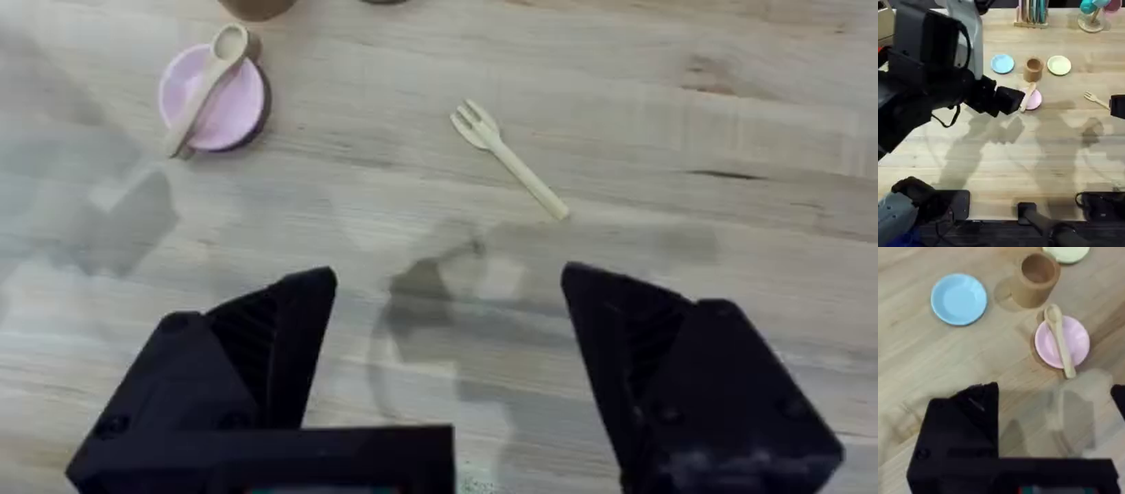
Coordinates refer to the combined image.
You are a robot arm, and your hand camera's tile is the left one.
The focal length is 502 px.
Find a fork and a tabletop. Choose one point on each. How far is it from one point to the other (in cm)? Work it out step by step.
Fork: pixel (511, 157), depth ≈ 36.3 cm
Tabletop: pixel (714, 124), depth ≈ 36.5 cm
Difference across the image ≈ 15.0 cm
Depth difference = 36.5 - 36.3 = 0.2 cm
Distance = √(difference across the image² + depth difference²) = √(15.0² + 0.2²) = 15.0 cm
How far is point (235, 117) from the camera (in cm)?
37.3
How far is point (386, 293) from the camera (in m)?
0.373
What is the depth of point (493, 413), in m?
0.369
